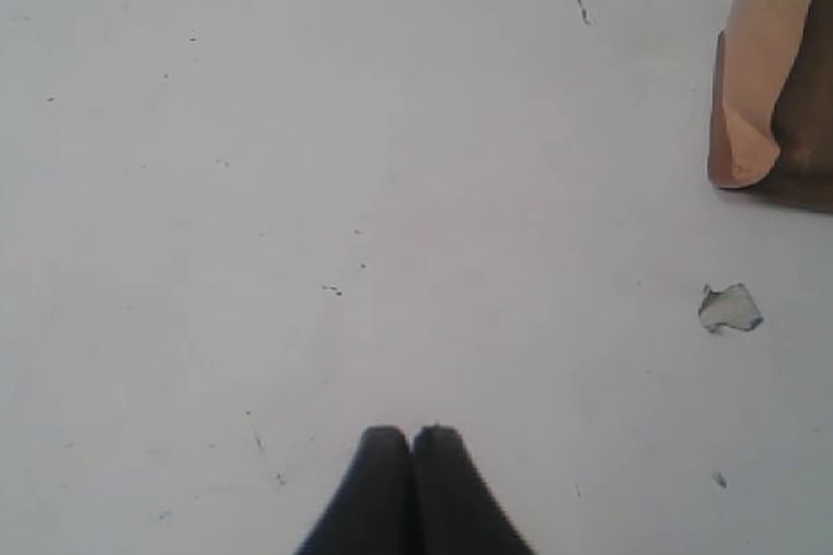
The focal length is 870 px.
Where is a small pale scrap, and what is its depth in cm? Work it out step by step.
Position in the image: (729, 307)
Edge pixels: (698, 309), (757, 306)
Span in pixels = √((757 − 698)² + (309 − 306)²) = 59 px
Real span ≈ 1.9 cm
Distance = focal length × real span ÷ span in pixels = 870 × 1.9 ÷ 59 = 28.0 cm
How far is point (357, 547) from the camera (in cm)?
8.5
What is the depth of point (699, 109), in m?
0.384
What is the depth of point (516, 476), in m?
0.256
